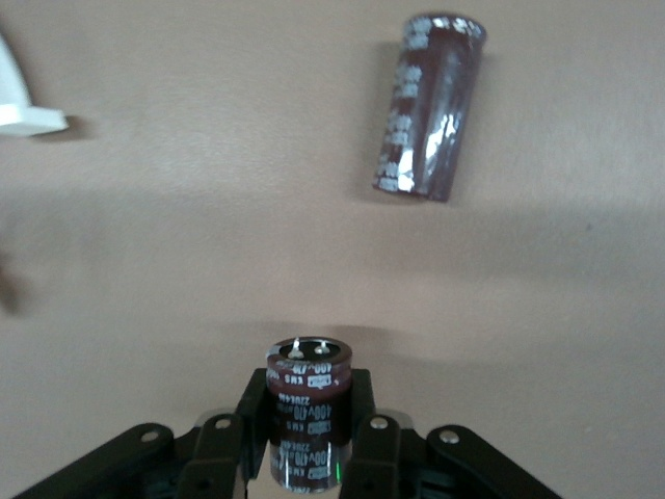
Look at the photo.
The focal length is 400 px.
Of the longer capacitor @ column 428, row 104 and the spot at pixel column 132, row 286, the more distant from the viewpoint is the spot at pixel column 132, row 286.
The estimated depth of the short dark brown electrolytic capacitor @ column 310, row 364 from the camera is 128 millimetres.
In this image, the depth of the spot at pixel column 386, row 18 is roughly 160 millimetres.
The spot at pixel column 457, row 261 is at a depth of 171 millimetres.
